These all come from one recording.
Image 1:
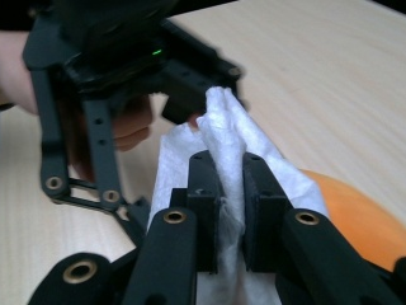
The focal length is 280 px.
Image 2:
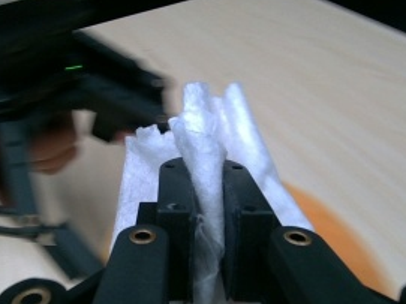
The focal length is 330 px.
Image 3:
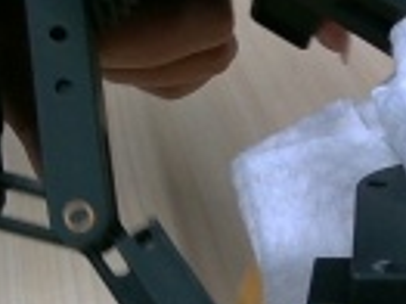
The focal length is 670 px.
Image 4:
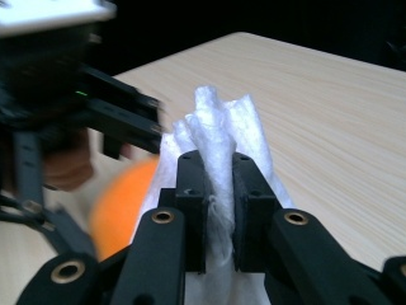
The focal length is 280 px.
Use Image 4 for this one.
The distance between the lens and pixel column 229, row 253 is 0.084 m.
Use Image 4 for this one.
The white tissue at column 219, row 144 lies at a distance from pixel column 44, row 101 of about 0.116 m.
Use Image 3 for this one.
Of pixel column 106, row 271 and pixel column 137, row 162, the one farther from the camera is pixel column 137, row 162.
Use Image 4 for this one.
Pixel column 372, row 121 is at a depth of 0.358 m.
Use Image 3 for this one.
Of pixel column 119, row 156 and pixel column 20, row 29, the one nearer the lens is pixel column 20, row 29.
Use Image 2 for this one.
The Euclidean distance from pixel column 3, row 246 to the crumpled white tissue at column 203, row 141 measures 0.209 m.
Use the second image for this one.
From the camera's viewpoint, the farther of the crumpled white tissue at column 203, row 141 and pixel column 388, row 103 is pixel column 388, row 103.
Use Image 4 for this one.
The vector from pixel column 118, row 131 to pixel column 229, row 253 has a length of 0.118 m.
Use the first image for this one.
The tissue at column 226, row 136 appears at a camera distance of 0.100 m.
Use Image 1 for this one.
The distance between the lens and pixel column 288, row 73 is 0.351 m.
